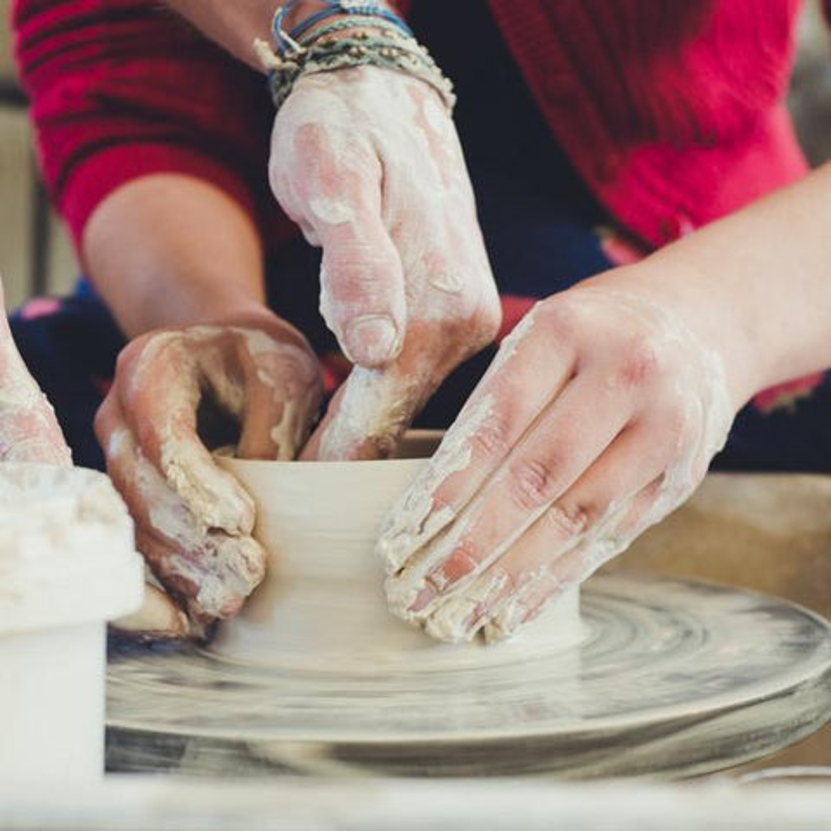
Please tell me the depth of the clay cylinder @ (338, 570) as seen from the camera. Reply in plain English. The camera is 62.2 cm from the clay cylinder @ (338, 570).
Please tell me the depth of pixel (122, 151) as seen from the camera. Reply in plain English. The camera is 91.1 cm from pixel (122, 151).
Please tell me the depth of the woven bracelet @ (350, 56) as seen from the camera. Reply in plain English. The camera is 65.6 cm from the woven bracelet @ (350, 56).
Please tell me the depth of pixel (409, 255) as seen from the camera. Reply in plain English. The camera is 64.8 cm from pixel (409, 255).
